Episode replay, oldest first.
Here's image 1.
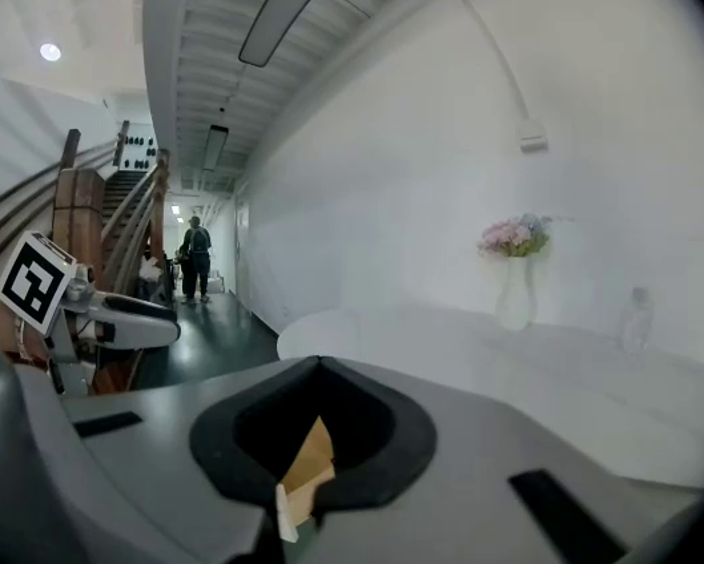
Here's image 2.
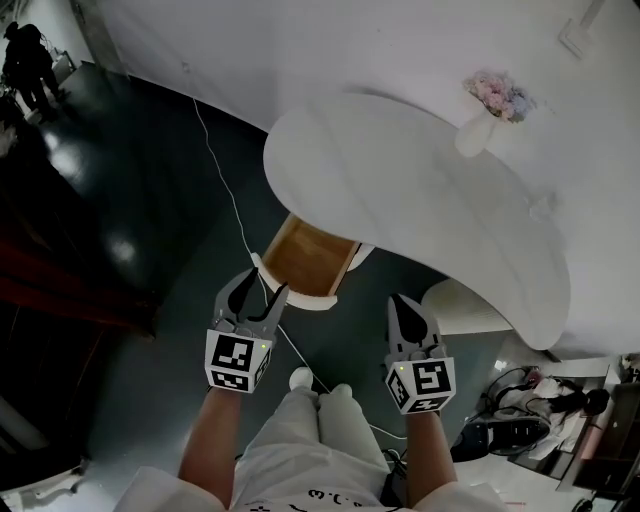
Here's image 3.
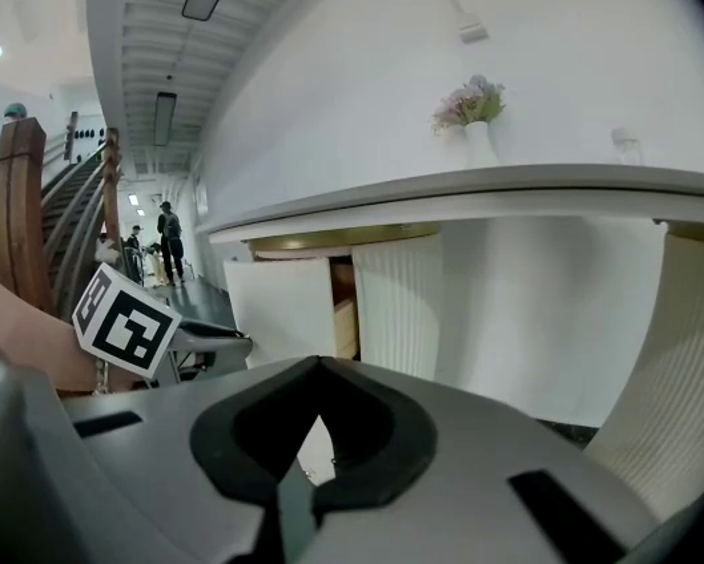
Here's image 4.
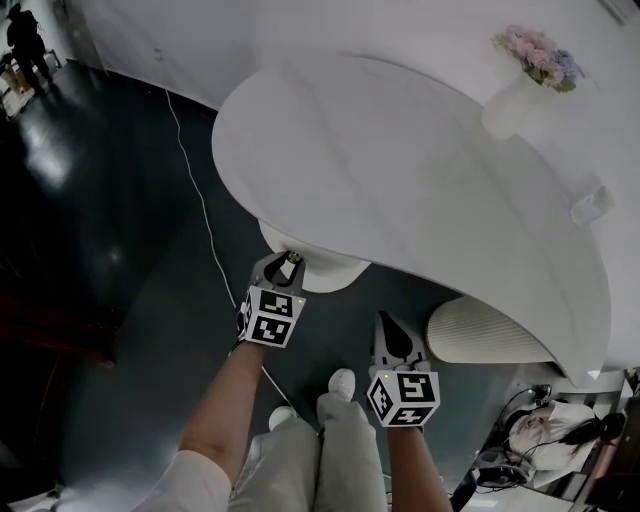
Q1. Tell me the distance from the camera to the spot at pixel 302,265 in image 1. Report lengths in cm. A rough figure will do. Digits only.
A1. 154

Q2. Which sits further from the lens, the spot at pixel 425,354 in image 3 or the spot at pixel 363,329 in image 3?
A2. spot at pixel 425,354 in image 3

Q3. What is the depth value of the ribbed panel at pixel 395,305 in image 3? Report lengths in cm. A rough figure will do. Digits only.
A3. 28

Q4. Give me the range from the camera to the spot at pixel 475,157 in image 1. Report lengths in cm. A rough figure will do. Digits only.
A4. 60

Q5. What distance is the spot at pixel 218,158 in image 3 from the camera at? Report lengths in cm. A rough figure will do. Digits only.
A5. 168

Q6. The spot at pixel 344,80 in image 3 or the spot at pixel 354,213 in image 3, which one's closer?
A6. spot at pixel 354,213 in image 3

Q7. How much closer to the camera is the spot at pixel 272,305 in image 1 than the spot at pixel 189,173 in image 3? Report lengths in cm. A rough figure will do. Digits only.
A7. 68

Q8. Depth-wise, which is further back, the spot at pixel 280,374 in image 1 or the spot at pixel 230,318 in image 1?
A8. spot at pixel 230,318 in image 1

